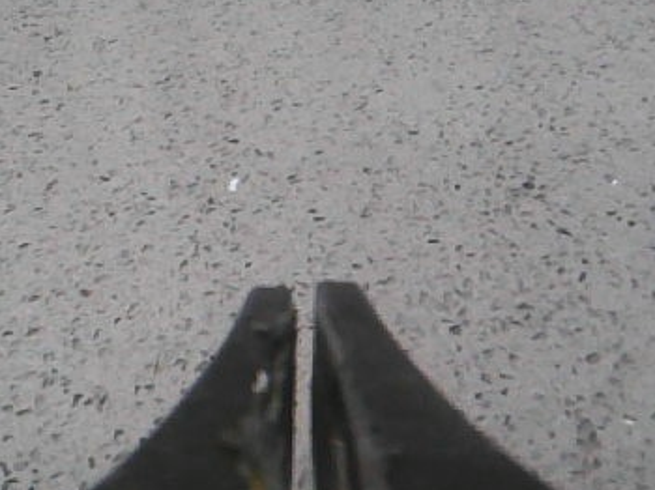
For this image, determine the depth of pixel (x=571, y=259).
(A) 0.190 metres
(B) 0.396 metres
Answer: A
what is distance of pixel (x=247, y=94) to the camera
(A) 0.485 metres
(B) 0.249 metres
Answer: B
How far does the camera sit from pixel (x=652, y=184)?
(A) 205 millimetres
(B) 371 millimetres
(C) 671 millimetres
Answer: A
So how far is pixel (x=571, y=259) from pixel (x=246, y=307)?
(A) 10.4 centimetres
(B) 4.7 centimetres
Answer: A
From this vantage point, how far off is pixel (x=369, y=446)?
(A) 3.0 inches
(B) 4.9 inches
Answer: A
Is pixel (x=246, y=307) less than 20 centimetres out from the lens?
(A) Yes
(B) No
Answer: A
